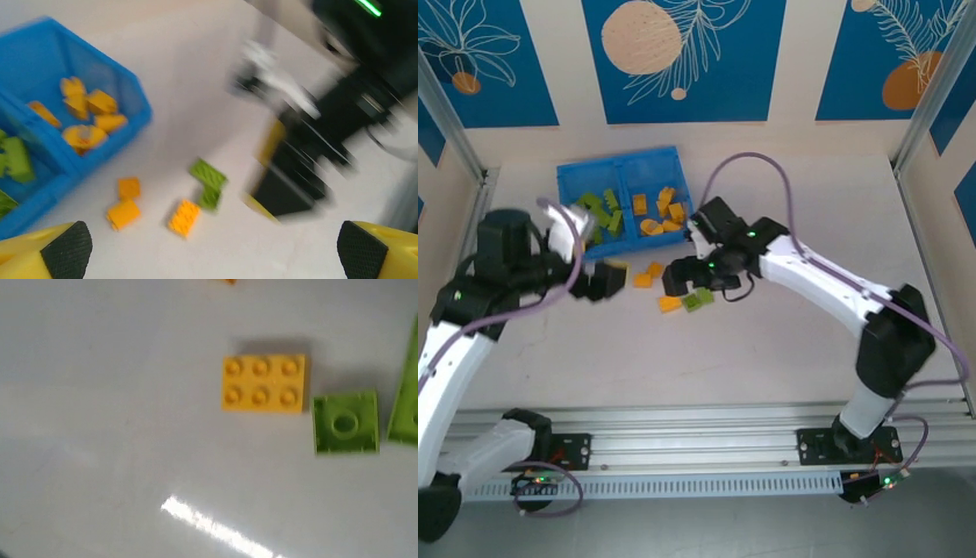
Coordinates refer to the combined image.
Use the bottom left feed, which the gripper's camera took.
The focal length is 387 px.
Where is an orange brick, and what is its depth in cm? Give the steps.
Location: (264, 383)
Edge pixels: (222, 383), (308, 383)
Size in pixels = 308 - 222 = 86 px
Actual size ≈ 4.9 cm
Depth = focal length · actual size / size in pixels = 387 · 4.9 / 86 = 22.1 cm
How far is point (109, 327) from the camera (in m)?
0.28
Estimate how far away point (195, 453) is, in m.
0.26
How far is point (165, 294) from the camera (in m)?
0.26
